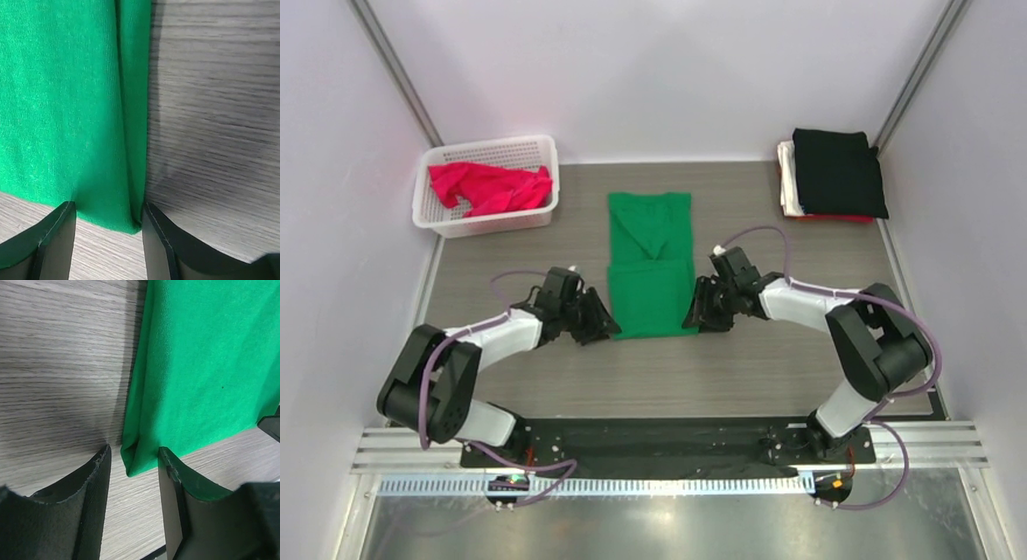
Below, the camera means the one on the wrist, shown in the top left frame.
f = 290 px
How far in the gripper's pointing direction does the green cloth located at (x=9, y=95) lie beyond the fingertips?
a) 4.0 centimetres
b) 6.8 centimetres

a

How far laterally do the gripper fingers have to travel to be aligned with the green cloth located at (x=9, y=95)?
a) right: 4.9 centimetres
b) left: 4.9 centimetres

b

